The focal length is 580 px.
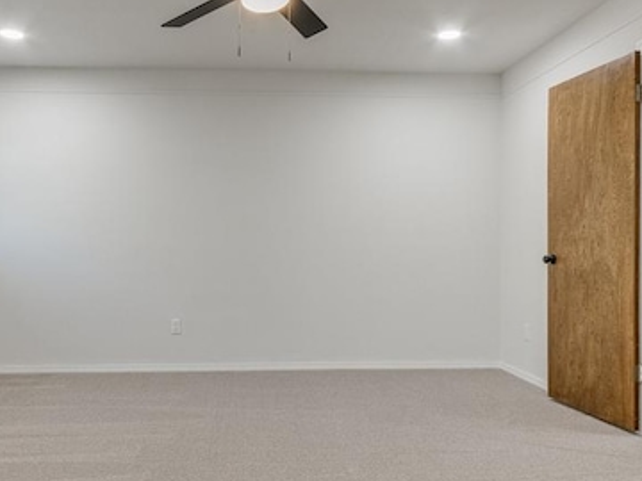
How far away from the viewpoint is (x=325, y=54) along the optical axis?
14.5ft

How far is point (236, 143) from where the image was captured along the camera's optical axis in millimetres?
4810

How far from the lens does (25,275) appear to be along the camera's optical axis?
4.50m

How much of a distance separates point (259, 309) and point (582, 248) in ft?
7.90

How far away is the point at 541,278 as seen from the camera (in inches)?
175

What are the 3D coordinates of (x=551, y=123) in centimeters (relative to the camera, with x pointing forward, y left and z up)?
(409, -151, 77)

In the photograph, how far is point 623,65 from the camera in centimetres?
344

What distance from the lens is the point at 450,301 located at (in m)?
5.04

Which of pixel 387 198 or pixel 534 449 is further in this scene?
pixel 387 198

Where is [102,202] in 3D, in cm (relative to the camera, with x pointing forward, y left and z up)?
(462, 180, 31)

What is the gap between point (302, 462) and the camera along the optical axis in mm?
2702

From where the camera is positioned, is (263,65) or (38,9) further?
(263,65)

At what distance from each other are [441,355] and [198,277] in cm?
213

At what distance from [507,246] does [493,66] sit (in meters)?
1.46

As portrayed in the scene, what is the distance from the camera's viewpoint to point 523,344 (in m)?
4.70

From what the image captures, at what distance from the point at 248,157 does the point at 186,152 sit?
52 cm

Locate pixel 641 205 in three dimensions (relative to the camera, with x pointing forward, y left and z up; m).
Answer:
(3.36, -1.70, 0.18)

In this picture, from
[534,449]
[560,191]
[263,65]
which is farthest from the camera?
[263,65]

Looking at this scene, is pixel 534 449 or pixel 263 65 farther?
pixel 263 65

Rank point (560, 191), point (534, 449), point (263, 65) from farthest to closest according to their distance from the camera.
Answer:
point (263, 65), point (560, 191), point (534, 449)

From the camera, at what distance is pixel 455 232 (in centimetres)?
506

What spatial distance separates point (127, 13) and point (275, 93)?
1.58 metres

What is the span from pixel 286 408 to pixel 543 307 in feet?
6.71
